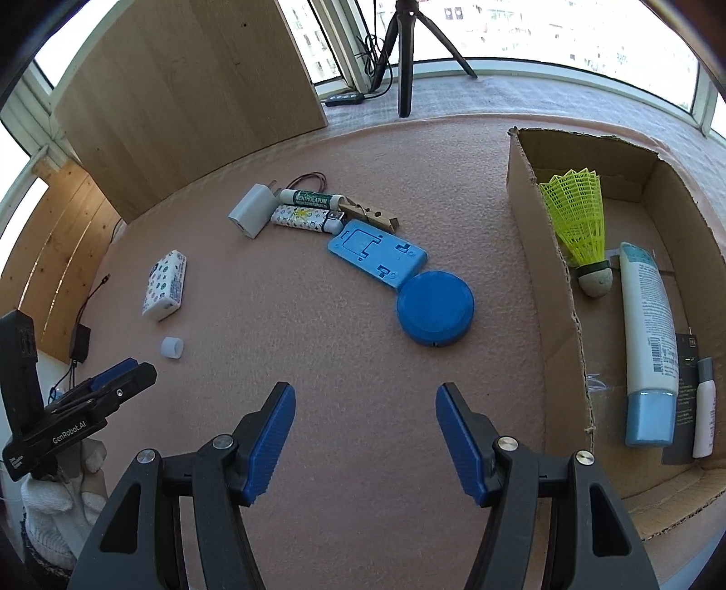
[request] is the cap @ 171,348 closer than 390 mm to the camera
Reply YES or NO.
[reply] YES
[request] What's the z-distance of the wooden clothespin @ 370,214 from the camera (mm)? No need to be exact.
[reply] ~220 mm
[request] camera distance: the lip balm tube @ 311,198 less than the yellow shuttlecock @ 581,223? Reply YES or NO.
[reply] NO
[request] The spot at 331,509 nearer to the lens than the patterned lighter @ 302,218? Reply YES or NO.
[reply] YES
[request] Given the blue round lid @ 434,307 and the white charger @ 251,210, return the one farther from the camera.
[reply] the white charger
